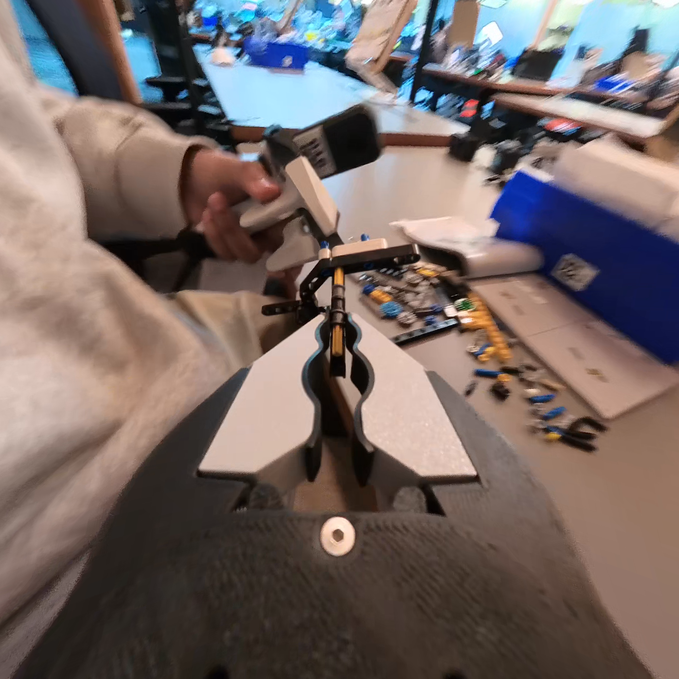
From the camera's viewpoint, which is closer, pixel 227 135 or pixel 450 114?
pixel 227 135

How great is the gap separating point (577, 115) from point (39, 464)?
2450mm

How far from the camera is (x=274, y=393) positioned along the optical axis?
85mm

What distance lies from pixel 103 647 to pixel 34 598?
0.152 meters

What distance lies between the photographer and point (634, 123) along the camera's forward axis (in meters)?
1.572

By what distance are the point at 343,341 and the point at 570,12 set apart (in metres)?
6.176

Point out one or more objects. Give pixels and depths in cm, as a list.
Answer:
- blue box (587,257): 33.1 cm
- grey table (404,176): 61.5 cm
- grey sleeve (131,170): 24.9 cm

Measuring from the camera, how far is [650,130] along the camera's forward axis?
1448 millimetres

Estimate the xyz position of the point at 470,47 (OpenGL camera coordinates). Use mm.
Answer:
(975, 2181, -2126)

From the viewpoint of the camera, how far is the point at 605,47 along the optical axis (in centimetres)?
344.2

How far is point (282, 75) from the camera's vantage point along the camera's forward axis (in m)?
1.368

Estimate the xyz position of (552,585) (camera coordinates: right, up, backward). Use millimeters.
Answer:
(36, -41, -47)

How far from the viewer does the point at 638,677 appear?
0.129 ft

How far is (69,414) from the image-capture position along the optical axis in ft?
0.403

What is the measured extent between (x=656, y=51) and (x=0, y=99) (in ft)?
17.657

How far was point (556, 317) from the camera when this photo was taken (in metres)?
0.320

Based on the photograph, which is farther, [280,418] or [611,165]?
[611,165]

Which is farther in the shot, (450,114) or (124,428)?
(450,114)
